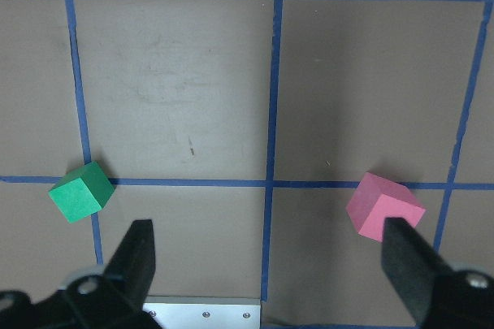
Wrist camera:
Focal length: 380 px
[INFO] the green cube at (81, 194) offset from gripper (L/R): Left 207 mm
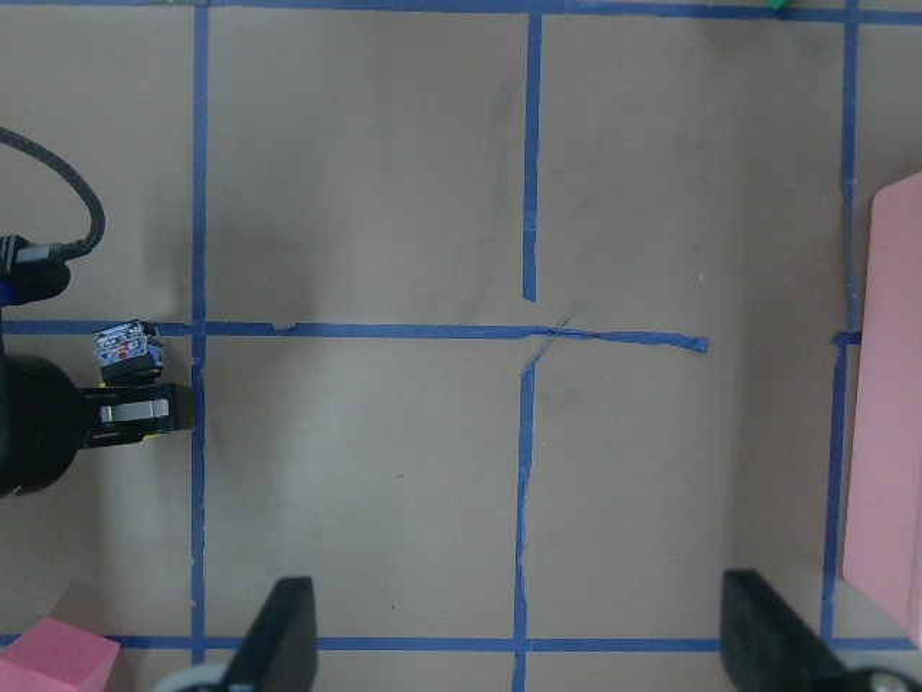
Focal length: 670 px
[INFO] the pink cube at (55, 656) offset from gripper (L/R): Left 297 mm
